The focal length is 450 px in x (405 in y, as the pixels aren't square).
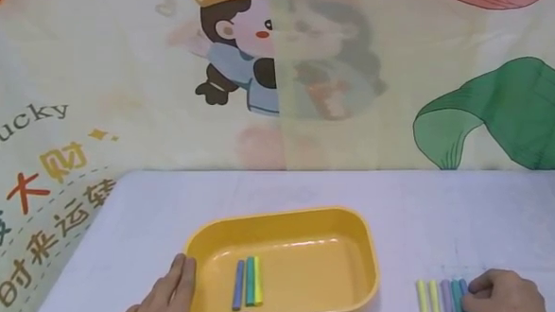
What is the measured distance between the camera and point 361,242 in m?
0.644

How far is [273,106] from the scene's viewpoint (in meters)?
0.695

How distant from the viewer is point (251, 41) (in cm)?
60.9

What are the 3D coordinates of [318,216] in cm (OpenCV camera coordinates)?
(5.8, 9.3, 64.9)

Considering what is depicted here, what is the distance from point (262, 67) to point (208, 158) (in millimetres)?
250

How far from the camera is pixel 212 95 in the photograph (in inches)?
27.91

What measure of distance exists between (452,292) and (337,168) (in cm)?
29.4

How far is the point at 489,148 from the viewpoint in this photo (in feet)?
2.360

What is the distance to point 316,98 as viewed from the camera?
2.170 ft

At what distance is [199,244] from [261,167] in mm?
205

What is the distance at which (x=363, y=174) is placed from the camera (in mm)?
799

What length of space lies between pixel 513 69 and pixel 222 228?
477mm

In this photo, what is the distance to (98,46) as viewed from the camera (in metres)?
0.641

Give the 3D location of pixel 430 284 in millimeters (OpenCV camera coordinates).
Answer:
(207, 194, 620)

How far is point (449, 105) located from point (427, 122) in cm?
5.0

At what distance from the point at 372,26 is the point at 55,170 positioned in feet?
1.838

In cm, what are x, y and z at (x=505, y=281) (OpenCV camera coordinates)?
(26.7, 16.5, 52.3)

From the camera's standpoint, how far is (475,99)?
63.6 centimetres
